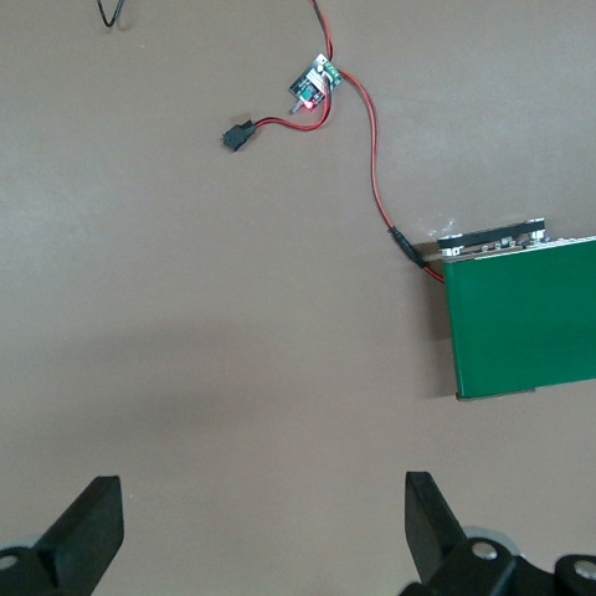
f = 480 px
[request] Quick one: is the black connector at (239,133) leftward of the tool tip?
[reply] yes
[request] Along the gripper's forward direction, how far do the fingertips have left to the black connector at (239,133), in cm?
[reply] 38.7
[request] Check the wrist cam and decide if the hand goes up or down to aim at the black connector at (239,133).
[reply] up
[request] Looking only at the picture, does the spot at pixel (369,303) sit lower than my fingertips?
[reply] no
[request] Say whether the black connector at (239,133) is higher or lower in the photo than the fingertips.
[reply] higher
